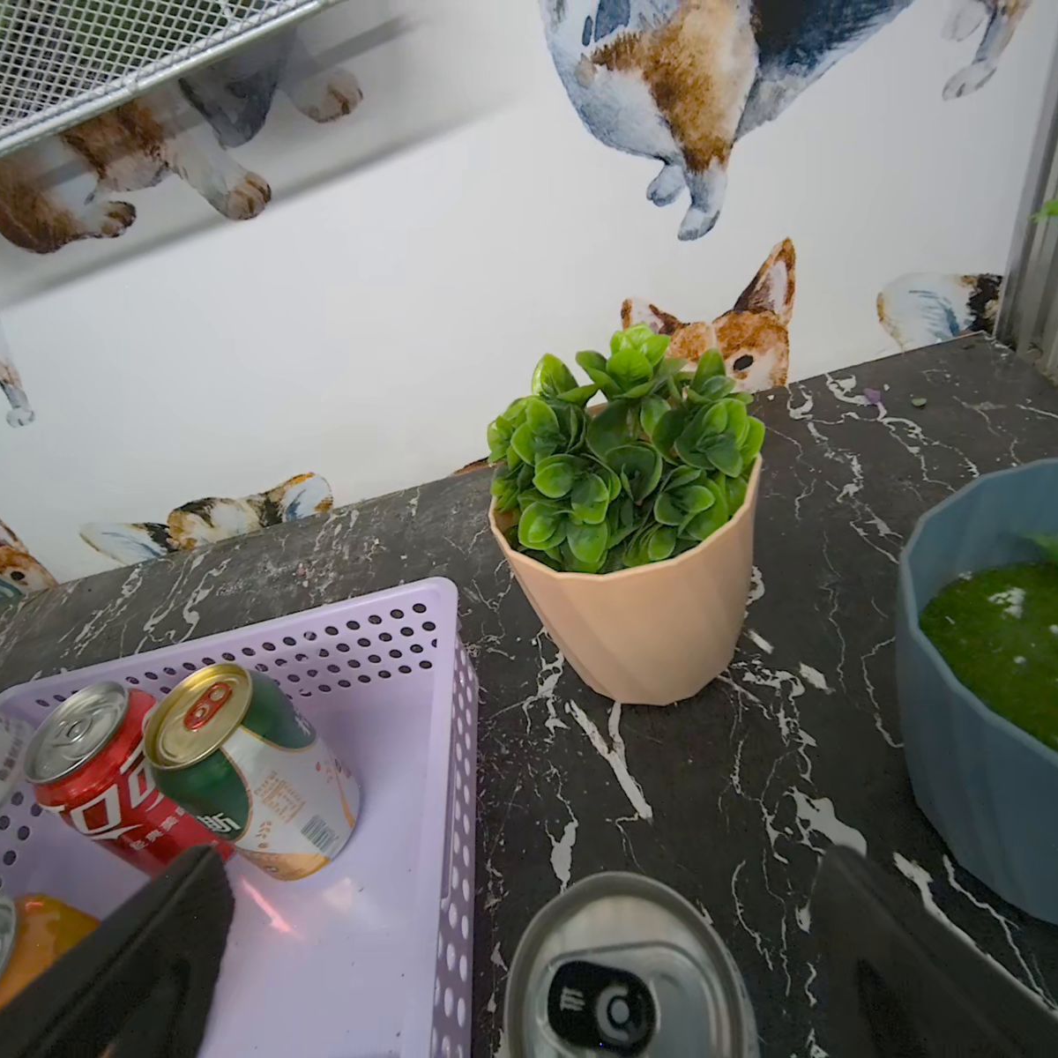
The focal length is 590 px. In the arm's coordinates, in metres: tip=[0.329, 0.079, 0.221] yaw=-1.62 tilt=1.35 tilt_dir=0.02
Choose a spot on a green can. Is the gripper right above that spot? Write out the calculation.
Green can: pixel (238, 758)
Going straight down, the gripper lands at: (610, 1003)
Error right in the picture ≈ -0.171 m
Error up in the picture ≈ 0.109 m
Picture right, in the arm's axes = (cos(yaw), sin(yaw)) = (cos(-1.62), sin(-1.62)) = (-0.049, -0.999)
Picture up, in the arm's axes = (-sin(yaw), cos(yaw)) = (0.999, -0.049)
Move = error right * picture right + error up * picture up = -0.171 * (-0.049, -0.999) + 0.109 * (0.999, -0.049) = (0.117, 0.165) m
Target = tip + move = (0.329, 0.079) + (0.117, 0.165) = (0.446, 0.244) m
Distance to move = sqrt(0.117^2 + 0.165^2) = 0.202 m
Lined up (within 0.02 m)? 0.202 >= 0.02, so no
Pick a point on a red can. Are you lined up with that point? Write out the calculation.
Red can: pixel (85, 765)
Going straight down, the gripper lands at: (610, 1003)
Error right in the picture ≈ -0.253 m
Error up in the picture ≈ 0.114 m
Picture right, in the arm's axes = (cos(yaw), sin(yaw)) = (cos(-1.62), sin(-1.62)) = (-0.049, -0.999)
Picture up, in the arm's axes = (-sin(yaw), cos(yaw)) = (0.999, -0.049)
Move = error right * picture right + error up * picture up = -0.253 * (-0.049, -0.999) + 0.114 * (0.999, -0.049) = (0.126, 0.247) m
Target = tip + move = (0.329, 0.079) + (0.126, 0.247) = (0.455, 0.326) m
Distance to move = sqrt(0.126^2 + 0.247^2) = 0.277 m
Lined up (within 0.02 m)? 0.277 >= 0.02, so no
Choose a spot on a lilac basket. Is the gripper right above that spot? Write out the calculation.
Lilac basket: pixel (349, 945)
Going straight down, the gripper lands at: (610, 1003)
Error right in the picture ≈ -0.158 m
Error up in the picture ≈ 0.068 m
Picture right, in the arm's axes = (cos(yaw), sin(yaw)) = (cos(-1.62), sin(-1.62)) = (-0.049, -0.999)
Picture up, in the arm's axes = (-sin(yaw), cos(yaw)) = (0.999, -0.049)
Move = error right * picture right + error up * picture up = -0.158 * (-0.049, -0.999) + 0.068 * (0.999, -0.049) = (0.076, 0.155) m
Target = tip + move = (0.329, 0.079) + (0.076, 0.155) = (0.405, 0.234) m
Distance to move = sqrt(0.076^2 + 0.155^2) = 0.173 m
Lined up (within 0.02 m)? 0.173 >= 0.02, so no
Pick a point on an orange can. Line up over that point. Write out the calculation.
Orange can: pixel (3, 938)
Going straight down, the gripper lands at: (610, 1003)
Error right in the picture ≈ -0.243 m
Error up in the picture ≈ 0.043 m
Picture right, in the arm's axes = (cos(yaw), sin(yaw)) = (cos(-1.62), sin(-1.62)) = (-0.049, -0.999)
Picture up, in the arm's axes = (-sin(yaw), cos(yaw)) = (0.999, -0.049)
Move = error right * picture right + error up * picture up = -0.243 * (-0.049, -0.999) + 0.043 * (0.999, -0.049) = (0.055, 0.241) m
Target = tip + move = (0.329, 0.079) + (0.055, 0.241) = (0.384, 0.320) m
Distance to move = sqrt(0.055^2 + 0.241^2) = 0.247 m
Lined up before moving (within 0.02 m)? 0.247 >= 0.02, so no
